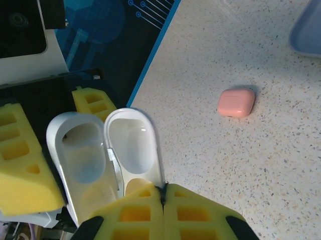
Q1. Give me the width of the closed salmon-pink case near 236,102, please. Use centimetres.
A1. 5.5 centimetres.

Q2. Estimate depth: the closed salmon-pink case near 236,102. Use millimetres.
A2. 290 millimetres.

